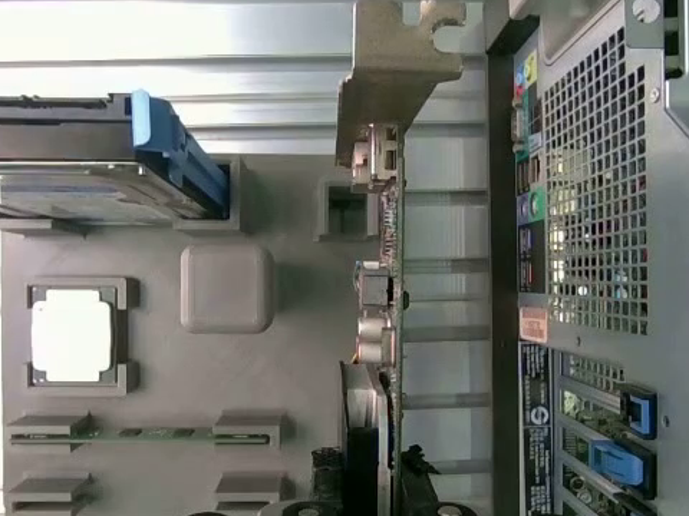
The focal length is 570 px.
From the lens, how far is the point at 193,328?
183 millimetres

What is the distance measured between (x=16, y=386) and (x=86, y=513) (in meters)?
0.083

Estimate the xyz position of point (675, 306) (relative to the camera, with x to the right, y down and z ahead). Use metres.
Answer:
(0.103, 0.015, 0.174)

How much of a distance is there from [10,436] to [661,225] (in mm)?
315

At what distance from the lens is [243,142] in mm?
334

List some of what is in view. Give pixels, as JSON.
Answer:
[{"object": "grey metal bracket", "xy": [396, 66]}]

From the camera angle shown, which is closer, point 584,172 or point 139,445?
point 584,172

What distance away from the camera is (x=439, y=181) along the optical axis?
33.5 centimetres

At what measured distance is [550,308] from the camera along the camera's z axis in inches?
10.76

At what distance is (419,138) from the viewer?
1.102 feet

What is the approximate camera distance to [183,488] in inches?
12.37

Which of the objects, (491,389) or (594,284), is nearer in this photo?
(594,284)

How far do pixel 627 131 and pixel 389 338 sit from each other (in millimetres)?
124

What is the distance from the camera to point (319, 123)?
335 mm

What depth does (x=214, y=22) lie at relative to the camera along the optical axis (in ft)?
1.105

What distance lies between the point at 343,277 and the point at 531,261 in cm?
10.3

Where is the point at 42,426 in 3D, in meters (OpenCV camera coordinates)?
(-0.160, 0.089, 0.291)
